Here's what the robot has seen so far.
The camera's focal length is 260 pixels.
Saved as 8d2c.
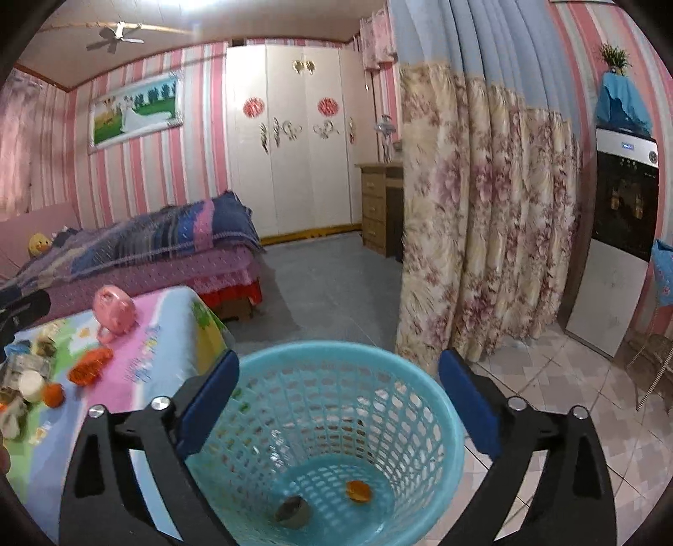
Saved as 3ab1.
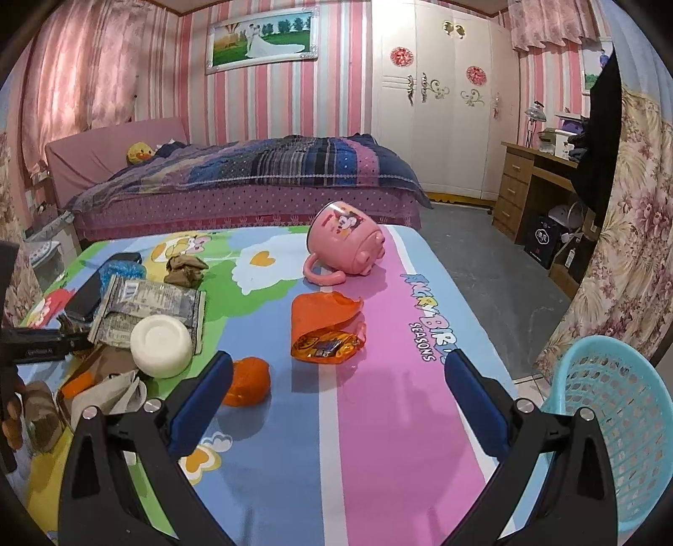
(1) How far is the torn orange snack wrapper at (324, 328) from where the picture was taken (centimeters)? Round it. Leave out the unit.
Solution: 20
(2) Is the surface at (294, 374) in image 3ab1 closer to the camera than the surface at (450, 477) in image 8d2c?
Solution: nope
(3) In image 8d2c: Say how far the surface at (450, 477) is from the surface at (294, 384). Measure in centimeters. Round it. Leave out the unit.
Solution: 21
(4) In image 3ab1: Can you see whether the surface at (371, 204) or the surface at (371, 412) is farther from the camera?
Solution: surface at (371, 204)
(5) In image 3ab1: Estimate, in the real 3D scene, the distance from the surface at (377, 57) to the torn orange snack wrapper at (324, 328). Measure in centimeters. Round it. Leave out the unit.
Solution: 248
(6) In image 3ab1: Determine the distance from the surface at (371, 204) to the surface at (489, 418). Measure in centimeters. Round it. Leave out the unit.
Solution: 100
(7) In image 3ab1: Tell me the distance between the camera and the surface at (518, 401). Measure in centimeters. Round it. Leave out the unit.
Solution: 6
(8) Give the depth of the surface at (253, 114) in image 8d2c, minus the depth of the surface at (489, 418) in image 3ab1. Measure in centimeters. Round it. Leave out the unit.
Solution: 196
